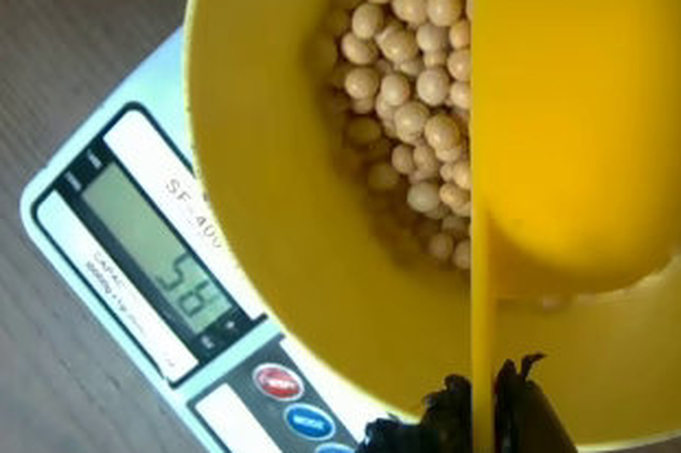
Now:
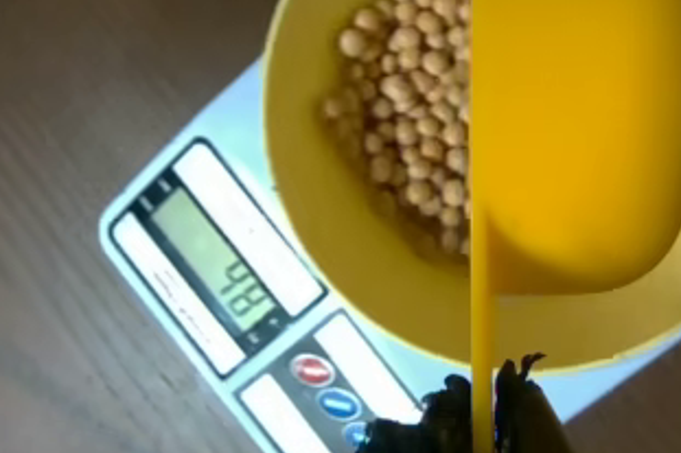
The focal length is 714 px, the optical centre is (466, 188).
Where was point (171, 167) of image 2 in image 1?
[101, 138]
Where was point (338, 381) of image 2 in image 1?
[308, 396]
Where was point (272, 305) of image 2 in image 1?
[228, 305]
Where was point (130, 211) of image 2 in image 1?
[55, 188]
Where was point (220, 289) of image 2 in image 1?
[166, 285]
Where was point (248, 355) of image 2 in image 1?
[202, 361]
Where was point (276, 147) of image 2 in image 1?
[206, 138]
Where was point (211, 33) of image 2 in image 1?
out of view
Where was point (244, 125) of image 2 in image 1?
hidden
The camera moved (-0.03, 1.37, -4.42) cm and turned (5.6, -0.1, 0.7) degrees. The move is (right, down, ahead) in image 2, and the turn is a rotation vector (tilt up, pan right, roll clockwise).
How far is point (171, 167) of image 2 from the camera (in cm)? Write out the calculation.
Same point in image 1: (101, 138)
Lens distortion: small
Without the rotation = (101, 138) rotated by (-5.6, 0.1, -0.7) degrees = (103, 212)
Parallax in x = 103 - 171 = -68 px
Pixels from centre = 103 - 466 = -363 px
Depth = (focal length * move right - pixels from centre * move ahead) / parallax = (714 * (-0.03) - (-363) * (-4.42)) / (-68) = (-21.42 - 1604.46) / (-68) = -1625.88 / (-68) = 23.9 cm
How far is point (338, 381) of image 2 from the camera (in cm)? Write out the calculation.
Same point in image 1: (308, 396)
Lens distortion: small
Without the rotation = (308, 396) rotated by (-5.6, 0.1, -0.7) degrees = (307, 476)
Parallax in y = 476 - 381 = 95 px
Pixels from centre = 476 - 188 = 288 px
Depth = (focal length * move down - pixels from centre * move ahead) / parallax = (714 * 1.37 - 288 * (-4.42)) / 95 = (978.18 - (-1272.96)) / 95 = 2251.14 / 95 = 23.7 cm
